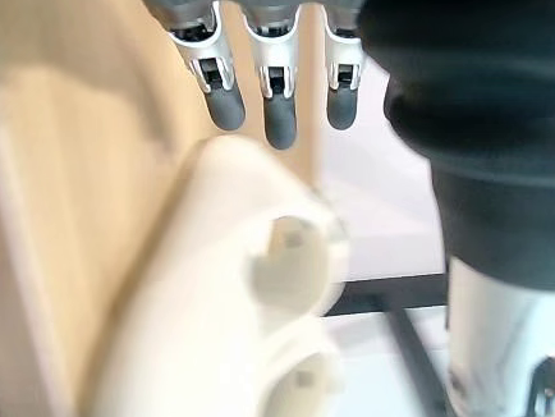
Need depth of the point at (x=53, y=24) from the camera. Close to 7.1cm.
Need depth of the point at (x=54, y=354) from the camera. Close to 7.4cm.
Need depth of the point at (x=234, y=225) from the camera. Close to 13.4cm.
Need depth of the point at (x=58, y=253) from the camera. Close to 6.7cm.
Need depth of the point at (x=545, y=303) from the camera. Close to 6.1cm.
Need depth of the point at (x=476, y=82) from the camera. Close to 4.8cm.
